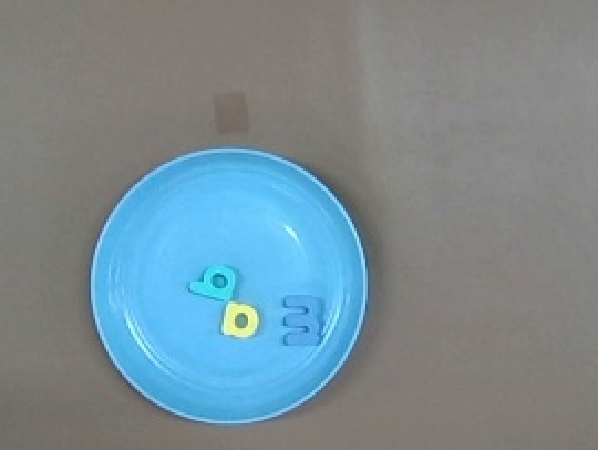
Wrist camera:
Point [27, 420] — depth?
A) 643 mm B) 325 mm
A
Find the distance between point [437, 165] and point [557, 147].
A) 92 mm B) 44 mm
A
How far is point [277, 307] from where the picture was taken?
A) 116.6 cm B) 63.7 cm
B
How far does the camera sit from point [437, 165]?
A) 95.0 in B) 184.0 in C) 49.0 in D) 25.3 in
D
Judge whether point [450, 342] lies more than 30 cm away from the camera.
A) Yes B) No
A
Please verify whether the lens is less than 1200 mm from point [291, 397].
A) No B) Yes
B
